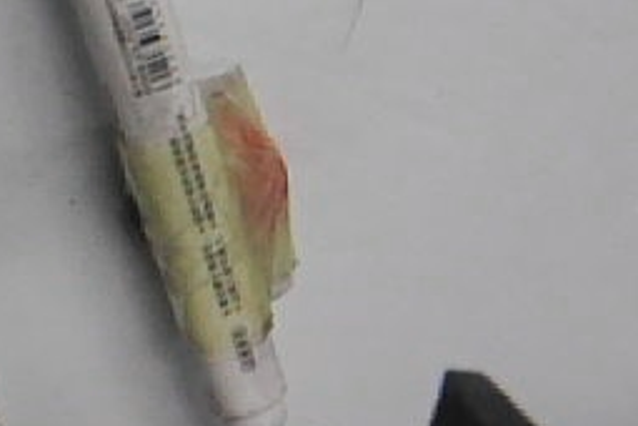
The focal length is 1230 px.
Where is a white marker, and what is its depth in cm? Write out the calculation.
Position in the image: (176, 169)
Edges: (135, 194), (229, 161)
Size in the image = √((229 − 135)² + (194 − 161)²) = 100 px
True size ≈ 1.7 cm
Depth = focal length × true size / size in the image = 1230 × 1.7 / 100 = 20.9 cm
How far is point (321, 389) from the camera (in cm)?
25.4
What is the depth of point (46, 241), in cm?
23.5
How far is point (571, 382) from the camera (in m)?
0.26
